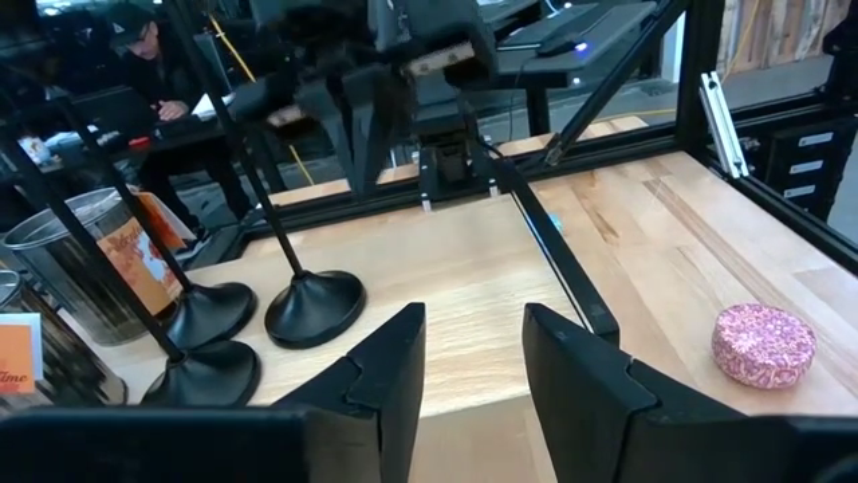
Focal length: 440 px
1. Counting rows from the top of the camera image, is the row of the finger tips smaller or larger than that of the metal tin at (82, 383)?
Smaller
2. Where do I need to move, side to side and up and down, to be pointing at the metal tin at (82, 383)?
Left by 20 cm, then down by 10 cm
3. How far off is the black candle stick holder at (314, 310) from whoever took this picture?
28 cm
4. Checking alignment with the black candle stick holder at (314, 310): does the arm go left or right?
Left
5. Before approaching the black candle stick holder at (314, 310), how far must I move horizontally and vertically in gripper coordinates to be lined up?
Left by 9 cm, then down by 8 cm
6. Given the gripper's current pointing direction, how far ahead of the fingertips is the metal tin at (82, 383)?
10 cm
